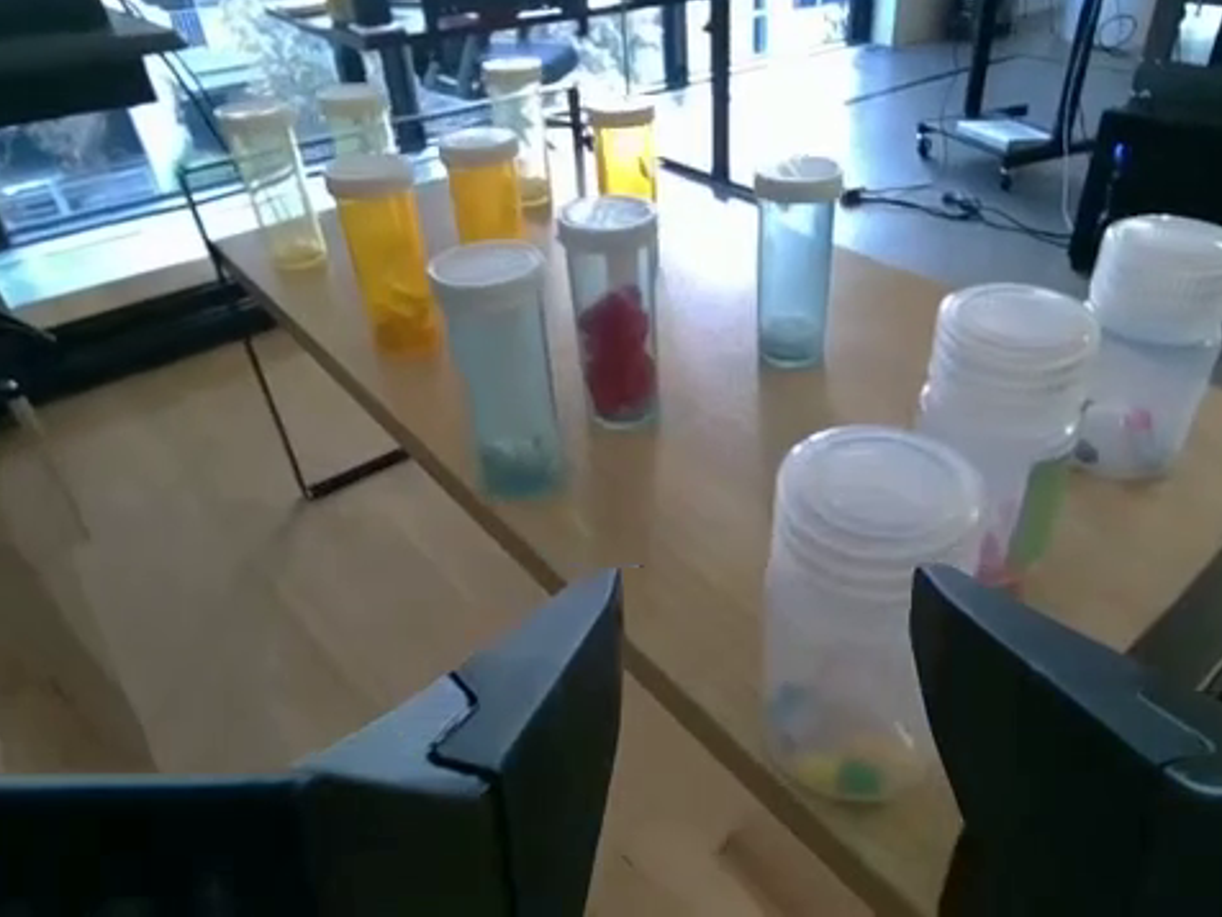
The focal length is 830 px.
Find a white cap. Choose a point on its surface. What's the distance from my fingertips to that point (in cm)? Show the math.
Where the fingertips would meet: pixel (781, 596), depth ≈ 10.9 cm
White cap: pixel (802, 181), depth ≈ 23.3 cm
Ahead = object depth - fingertip depth = 23.3 - 10.9 = 12.4 cm
Right of the fingertips ≈ 1.8 cm
Down from the fingertips ≈ -9.5 cm
Total distance = √(ahead² + right² + down²) = √(12.4² + 1.8² + (-9.5)²) = 15.7 cm
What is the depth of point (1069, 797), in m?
0.07
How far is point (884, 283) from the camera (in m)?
0.32
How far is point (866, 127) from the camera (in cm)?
381.2
